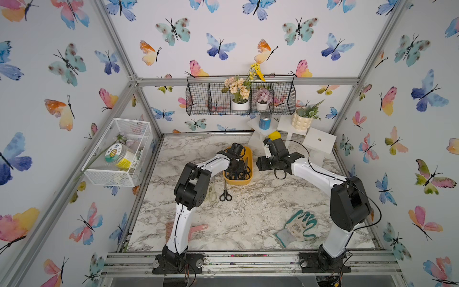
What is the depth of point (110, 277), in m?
0.726
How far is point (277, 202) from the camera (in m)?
0.935
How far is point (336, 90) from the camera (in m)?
1.018
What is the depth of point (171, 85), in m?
1.004
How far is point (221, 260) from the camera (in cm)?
76.7
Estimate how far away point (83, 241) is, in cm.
65.9
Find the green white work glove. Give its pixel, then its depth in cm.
(294, 229), 82.8 cm
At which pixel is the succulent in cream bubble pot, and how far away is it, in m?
(303, 117), 0.875 m
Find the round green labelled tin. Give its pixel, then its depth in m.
(122, 156), 0.645 m
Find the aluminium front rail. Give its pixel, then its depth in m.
(377, 263), 0.766 m
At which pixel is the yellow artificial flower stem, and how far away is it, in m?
(255, 70), 0.833 m
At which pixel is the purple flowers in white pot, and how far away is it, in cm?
(262, 97), 89.6 cm
